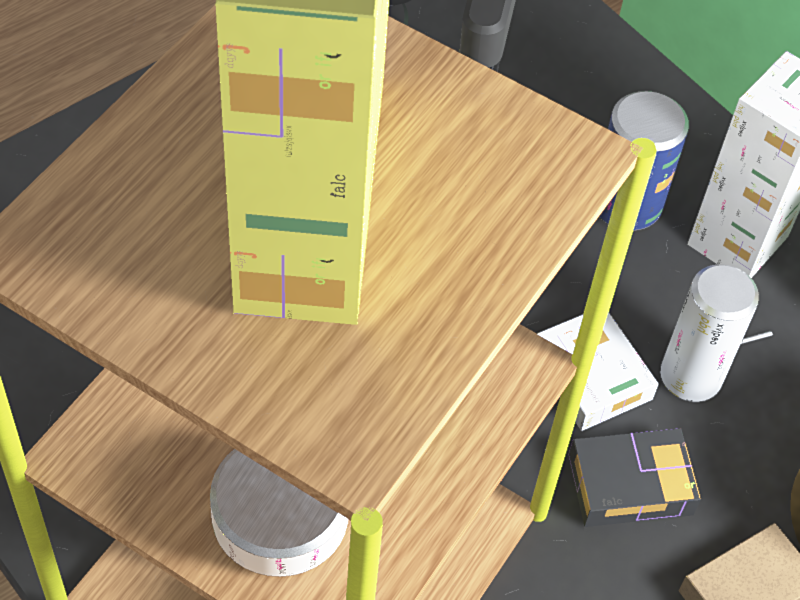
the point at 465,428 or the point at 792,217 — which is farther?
the point at 792,217

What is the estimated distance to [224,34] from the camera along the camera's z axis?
2.057 ft

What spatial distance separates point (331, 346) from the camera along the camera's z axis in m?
0.789

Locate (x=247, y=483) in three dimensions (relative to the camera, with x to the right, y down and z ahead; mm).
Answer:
(-93, 112, 955)

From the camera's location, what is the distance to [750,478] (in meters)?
1.284

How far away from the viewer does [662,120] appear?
1.333 meters

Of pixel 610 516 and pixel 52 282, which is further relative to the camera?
pixel 610 516

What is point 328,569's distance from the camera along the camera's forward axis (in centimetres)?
96.4

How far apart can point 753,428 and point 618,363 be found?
0.414 ft

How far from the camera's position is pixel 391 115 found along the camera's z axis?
877 millimetres

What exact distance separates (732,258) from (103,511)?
650 mm

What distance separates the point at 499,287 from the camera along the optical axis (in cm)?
81.5

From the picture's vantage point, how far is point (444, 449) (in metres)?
1.016

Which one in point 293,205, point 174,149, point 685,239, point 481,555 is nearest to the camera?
point 293,205

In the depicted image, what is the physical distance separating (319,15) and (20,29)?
6.424 ft

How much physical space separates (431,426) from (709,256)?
0.695 meters

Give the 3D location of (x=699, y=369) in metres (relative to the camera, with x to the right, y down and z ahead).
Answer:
(0.244, 0.057, 1.275)
